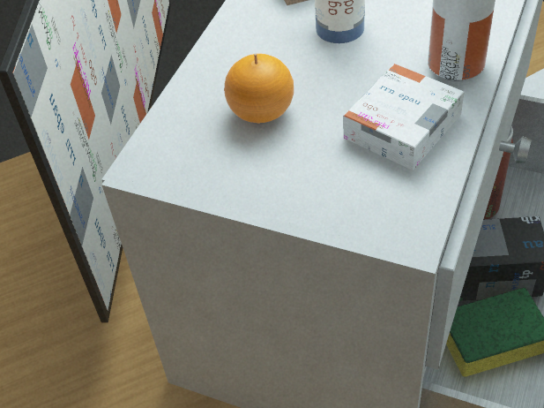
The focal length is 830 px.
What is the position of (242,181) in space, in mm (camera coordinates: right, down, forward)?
(-25, -19, 706)

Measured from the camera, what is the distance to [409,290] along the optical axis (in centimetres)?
65.8

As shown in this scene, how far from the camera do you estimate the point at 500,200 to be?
1.070 meters

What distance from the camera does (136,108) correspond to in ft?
3.583

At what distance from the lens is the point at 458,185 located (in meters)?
0.686

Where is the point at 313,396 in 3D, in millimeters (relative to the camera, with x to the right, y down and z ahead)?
(43, 199, 860)

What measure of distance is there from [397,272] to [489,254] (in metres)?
0.353

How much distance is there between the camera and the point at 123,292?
1070mm

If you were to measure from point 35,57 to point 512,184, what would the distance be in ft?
2.213

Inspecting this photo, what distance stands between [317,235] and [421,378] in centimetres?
19.2

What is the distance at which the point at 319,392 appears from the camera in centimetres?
84.9

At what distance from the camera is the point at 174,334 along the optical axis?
0.878 m

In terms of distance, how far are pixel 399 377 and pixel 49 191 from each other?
0.369 m

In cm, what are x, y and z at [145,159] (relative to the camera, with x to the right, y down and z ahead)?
(-11.3, -4.0, 73.2)

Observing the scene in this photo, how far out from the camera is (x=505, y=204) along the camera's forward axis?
3.617 ft

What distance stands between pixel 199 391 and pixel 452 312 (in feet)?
1.129

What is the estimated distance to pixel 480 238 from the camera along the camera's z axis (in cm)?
98.0
